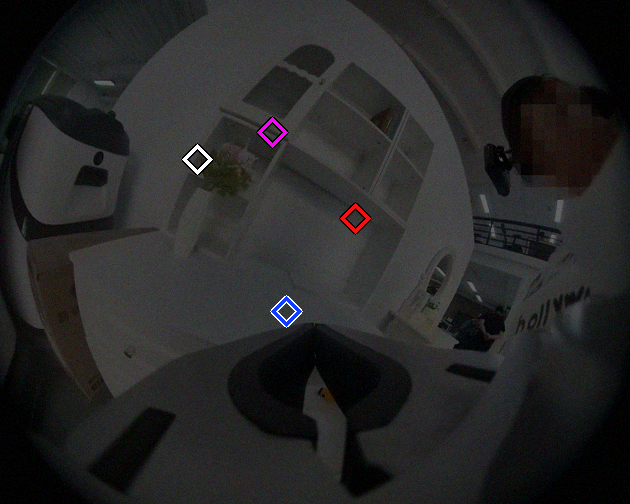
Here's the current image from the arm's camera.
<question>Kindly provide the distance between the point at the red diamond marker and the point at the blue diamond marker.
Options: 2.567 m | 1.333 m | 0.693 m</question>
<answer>0.693 m</answer>
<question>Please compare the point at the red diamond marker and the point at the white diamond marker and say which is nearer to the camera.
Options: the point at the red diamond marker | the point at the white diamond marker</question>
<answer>the point at the white diamond marker</answer>
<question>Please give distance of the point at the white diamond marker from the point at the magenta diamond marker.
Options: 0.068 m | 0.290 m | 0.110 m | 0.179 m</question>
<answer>0.290 m</answer>
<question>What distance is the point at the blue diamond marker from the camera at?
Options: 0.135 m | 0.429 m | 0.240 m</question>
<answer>0.429 m</answer>
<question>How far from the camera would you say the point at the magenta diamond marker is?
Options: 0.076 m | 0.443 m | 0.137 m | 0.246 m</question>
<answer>0.443 m</answer>
